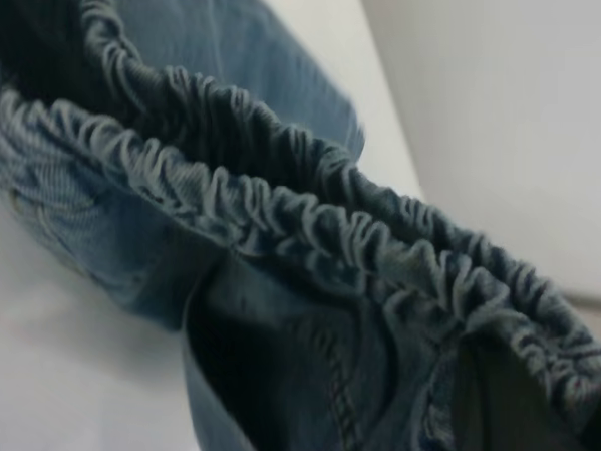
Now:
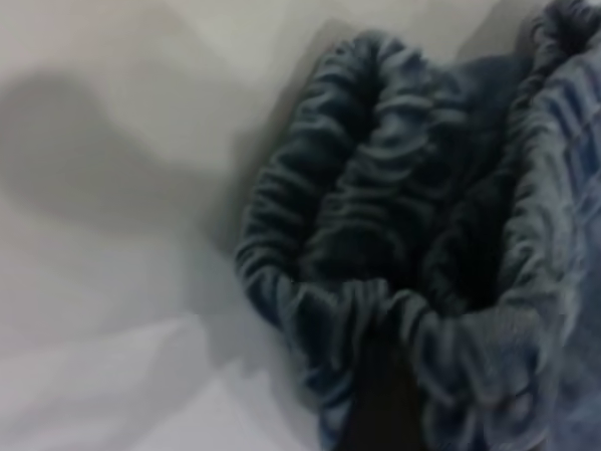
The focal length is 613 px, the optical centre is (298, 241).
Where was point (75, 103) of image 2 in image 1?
out of view
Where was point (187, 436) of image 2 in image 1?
out of view
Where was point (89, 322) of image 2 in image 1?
out of view
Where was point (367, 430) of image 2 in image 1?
on the gripper
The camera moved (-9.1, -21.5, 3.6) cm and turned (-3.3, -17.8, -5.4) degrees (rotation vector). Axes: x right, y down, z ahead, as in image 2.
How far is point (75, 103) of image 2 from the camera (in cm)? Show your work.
Same point in image 1: out of view, so can't triangulate
Depth ≈ 9.5 cm
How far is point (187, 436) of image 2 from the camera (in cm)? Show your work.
Same point in image 1: out of view, so can't triangulate
Depth ≈ 13.1 cm
